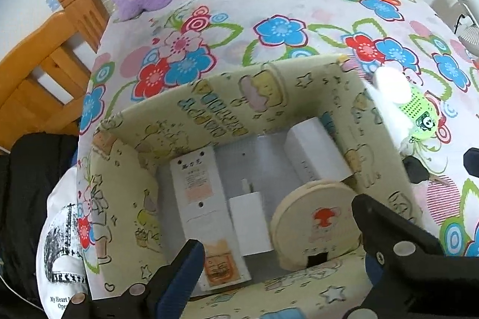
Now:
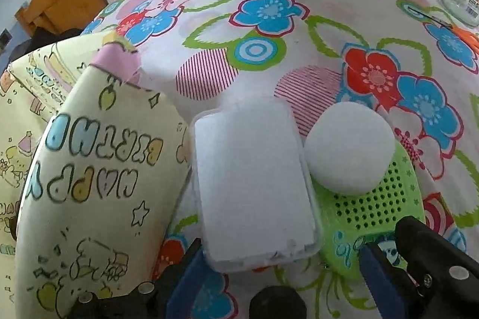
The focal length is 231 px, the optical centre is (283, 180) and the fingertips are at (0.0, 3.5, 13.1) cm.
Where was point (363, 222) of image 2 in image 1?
[413, 115]
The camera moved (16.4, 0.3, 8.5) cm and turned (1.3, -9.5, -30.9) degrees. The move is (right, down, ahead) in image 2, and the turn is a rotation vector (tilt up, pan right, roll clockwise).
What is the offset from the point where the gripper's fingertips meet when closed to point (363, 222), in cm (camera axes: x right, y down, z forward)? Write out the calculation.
In image 1: (413, 115)
Lens distortion: too large to triangulate
Depth by eye ~ 12.4 cm
Right of the camera ~ 4.6 cm
Down from the camera ~ 2.4 cm
From the fingertips = (right, down, depth) - fingertips = (4.6, 2.4, 12.4) - (0.0, 3.5, 13.1) = (4.6, -1.1, -0.7) cm
Between the fingers? maybe
